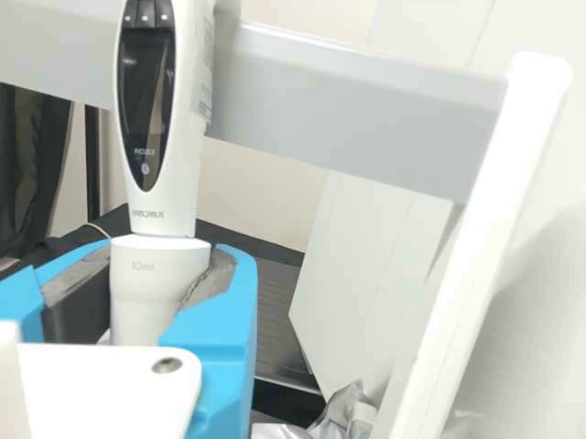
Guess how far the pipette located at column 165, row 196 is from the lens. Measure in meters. I'd say 0.113m.
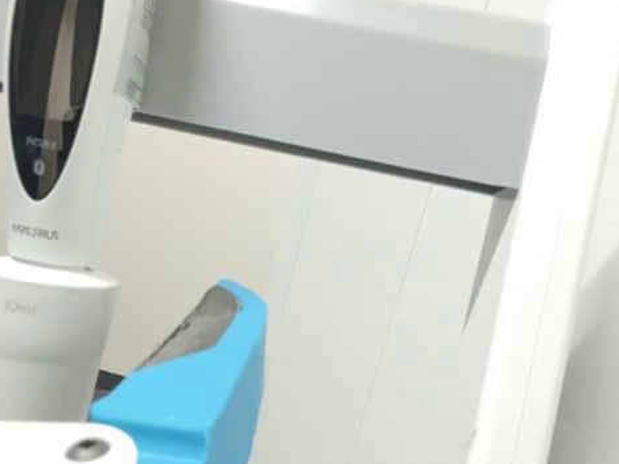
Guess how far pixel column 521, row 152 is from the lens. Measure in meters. I'd say 0.173m.
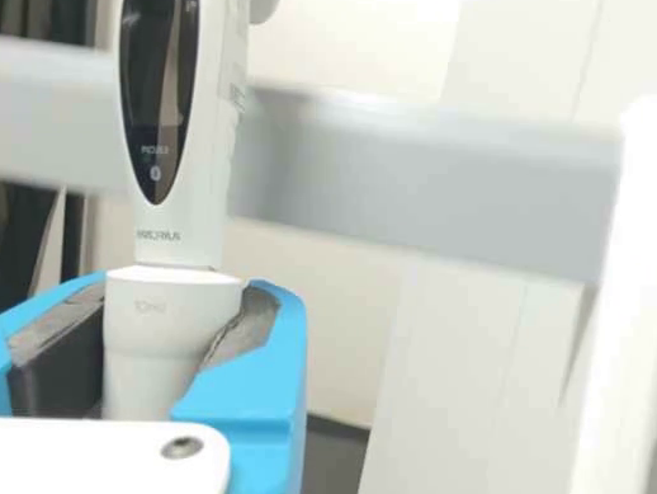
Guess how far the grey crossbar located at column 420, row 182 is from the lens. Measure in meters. I'd say 0.185m.
